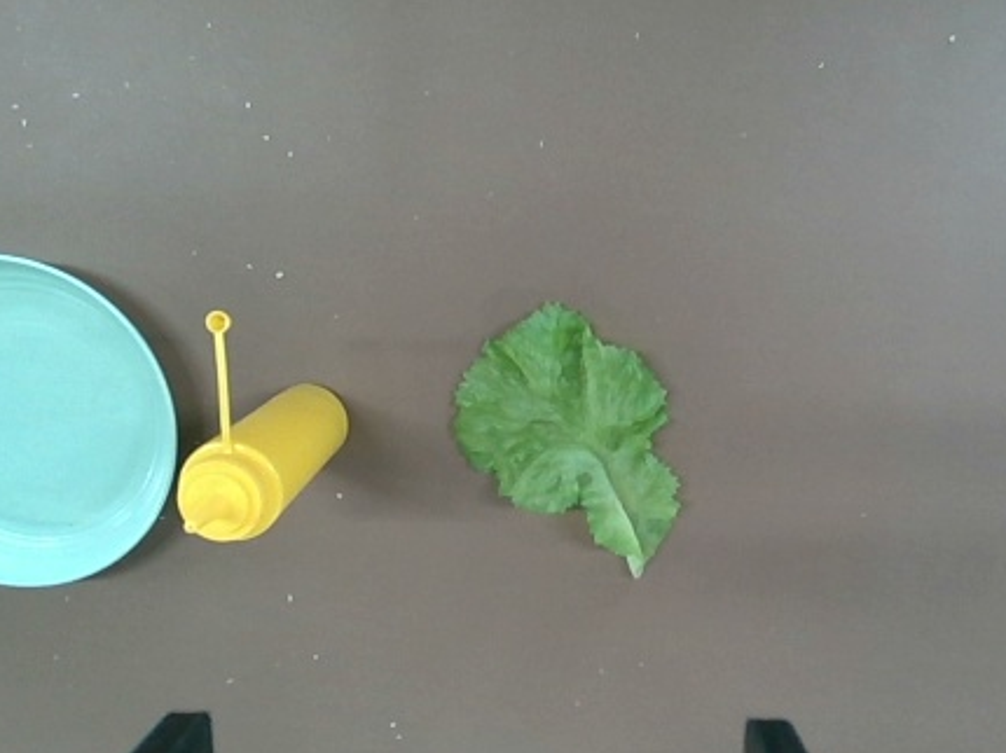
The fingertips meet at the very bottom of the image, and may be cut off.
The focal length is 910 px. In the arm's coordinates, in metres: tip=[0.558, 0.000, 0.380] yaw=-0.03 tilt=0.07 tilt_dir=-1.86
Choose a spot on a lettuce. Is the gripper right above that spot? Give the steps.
Lettuce: pixel (557, 408)
Spot straight below the gripper: (533, 394)
Offset right in the picture: about 0.014 m
Offset up in the picture: about -0.008 m
Picture right, in the arm's axes = (cos(yaw), sin(yaw)) = (cos(-0.03), sin(-0.03)) = (1.000, -0.030)
Picture up, in the arm's axes = (-sin(yaw), cos(yaw)) = (0.030, 1.000)
Move = offset right * picture right + offset up * picture up = 0.014 * (1.000, -0.030) + (-0.008) * (0.030, 1.000) = (0.014, -0.008) m
Target = tip + move = (0.558, 0.000) + (0.014, -0.008) = (0.572, -0.008) m
Length of the move = sqrt(0.014^2 + (-0.008)^2) = 0.016 m
Lined up (within 0.02 m)? 0.016 < 0.02, so yes
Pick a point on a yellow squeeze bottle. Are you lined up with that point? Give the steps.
Yellow squeeze bottle: pixel (242, 478)
Spot straight below the gripper: (533, 394)
Offset right in the picture: about -0.126 m
Offset up in the picture: about -0.012 m
Picture right, in the arm's axes = (cos(yaw), sin(yaw)) = (cos(-0.03), sin(-0.03)) = (1.000, -0.030)
Picture up, in the arm's axes = (-sin(yaw), cos(yaw)) = (0.030, 1.000)
Move = offset right * picture right + offset up * picture up = -0.126 * (1.000, -0.030) + (-0.012) * (0.030, 1.000) = (-0.126, -0.008) m
Target = tip + move = (0.558, 0.000) + (-0.126, -0.008) = (0.432, -0.008) m
Length of the move = sqrt((-0.126)^2 + (-0.008)^2) = 0.126 m
Lined up (within 0.02 m)? 0.126 >= 0.02, so no
